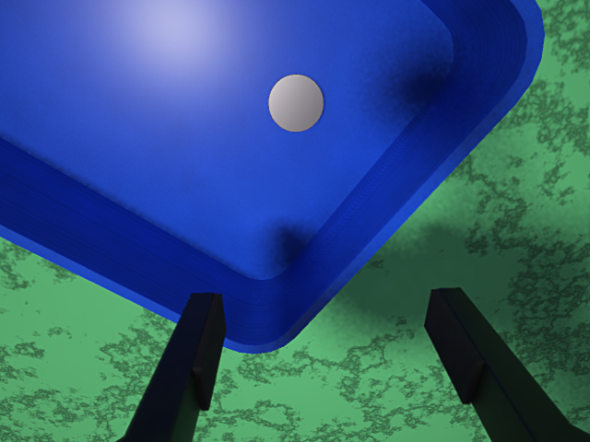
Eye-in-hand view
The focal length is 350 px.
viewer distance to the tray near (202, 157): 15.0 centimetres
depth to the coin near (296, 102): 14.0 centimetres
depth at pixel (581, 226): 17.3 centimetres
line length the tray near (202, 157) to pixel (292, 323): 8.0 centimetres
